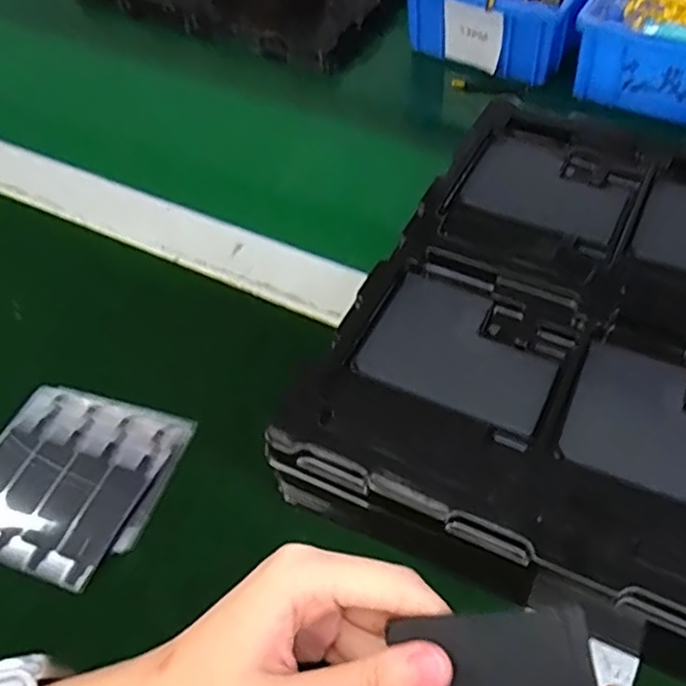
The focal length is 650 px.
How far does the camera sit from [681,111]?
1.522ft

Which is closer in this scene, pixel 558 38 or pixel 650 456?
pixel 650 456

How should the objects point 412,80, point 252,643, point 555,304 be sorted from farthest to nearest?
point 412,80, point 555,304, point 252,643

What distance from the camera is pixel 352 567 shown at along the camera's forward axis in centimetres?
22.4

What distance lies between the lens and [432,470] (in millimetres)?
274

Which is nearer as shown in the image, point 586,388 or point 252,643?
point 252,643

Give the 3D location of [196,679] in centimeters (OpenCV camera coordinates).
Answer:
(-4.7, 11.0, 21.2)

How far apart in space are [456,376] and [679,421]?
10.3 cm

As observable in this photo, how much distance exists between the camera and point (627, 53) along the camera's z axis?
18.14 inches

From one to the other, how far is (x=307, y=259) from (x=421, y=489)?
19.2 cm

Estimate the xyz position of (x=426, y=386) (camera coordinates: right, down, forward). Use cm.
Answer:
(3.9, 2.1, 29.9)

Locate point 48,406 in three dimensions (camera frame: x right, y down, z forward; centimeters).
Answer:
(-15.6, 3.5, 36.6)

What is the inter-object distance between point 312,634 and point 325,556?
0.040 meters

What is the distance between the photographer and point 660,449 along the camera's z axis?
0.271 meters

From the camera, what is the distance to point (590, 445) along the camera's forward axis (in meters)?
0.275

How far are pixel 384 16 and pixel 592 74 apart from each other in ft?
0.643

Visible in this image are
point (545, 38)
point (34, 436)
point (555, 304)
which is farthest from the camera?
point (545, 38)

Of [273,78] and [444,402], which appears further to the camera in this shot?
[273,78]

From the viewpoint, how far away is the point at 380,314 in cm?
33.0

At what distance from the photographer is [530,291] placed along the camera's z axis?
330mm

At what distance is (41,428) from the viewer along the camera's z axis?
35.8 centimetres

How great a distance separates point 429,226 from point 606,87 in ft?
0.761

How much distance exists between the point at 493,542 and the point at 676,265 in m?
0.192
